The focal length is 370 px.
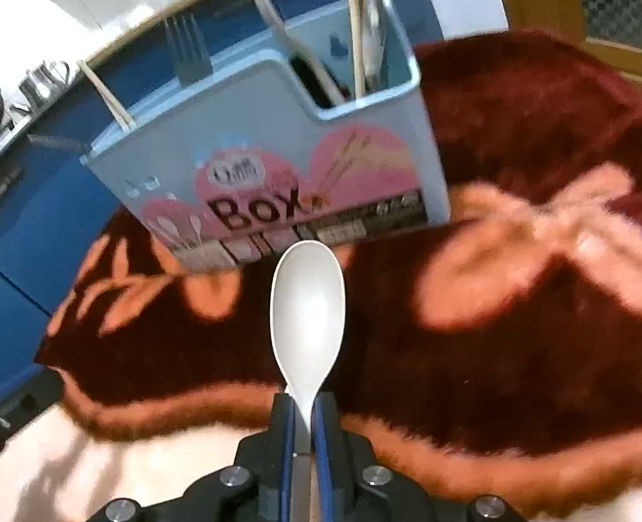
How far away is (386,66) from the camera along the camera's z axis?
168mm

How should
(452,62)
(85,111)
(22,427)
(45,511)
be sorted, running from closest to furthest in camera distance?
(22,427) → (45,511) → (452,62) → (85,111)

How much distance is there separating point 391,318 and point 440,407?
46mm

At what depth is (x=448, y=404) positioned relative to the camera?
0.396 feet

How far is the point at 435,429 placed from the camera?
117 mm

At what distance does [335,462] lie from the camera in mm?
80

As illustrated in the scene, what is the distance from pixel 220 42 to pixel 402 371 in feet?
2.652

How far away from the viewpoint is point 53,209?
0.555 metres

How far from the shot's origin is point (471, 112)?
0.244 m

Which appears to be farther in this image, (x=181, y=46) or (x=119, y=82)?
(x=119, y=82)

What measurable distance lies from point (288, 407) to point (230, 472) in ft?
0.110

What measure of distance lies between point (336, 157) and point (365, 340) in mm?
82

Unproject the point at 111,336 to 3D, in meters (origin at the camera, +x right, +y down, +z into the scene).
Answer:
(-0.153, 0.052, 0.237)

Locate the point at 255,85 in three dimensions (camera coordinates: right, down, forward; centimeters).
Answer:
(-2.6, -7.3, 14.0)

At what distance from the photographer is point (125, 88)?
1.943 feet

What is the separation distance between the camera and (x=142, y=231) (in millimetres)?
335

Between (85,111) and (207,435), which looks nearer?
(207,435)

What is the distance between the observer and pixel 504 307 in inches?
5.42

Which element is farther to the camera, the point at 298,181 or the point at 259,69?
the point at 298,181

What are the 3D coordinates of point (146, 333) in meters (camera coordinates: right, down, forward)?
(-0.115, 0.045, 0.221)

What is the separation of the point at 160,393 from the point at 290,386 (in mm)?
105

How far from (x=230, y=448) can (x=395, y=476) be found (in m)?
0.095

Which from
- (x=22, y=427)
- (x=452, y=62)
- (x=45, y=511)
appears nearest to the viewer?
(x=22, y=427)
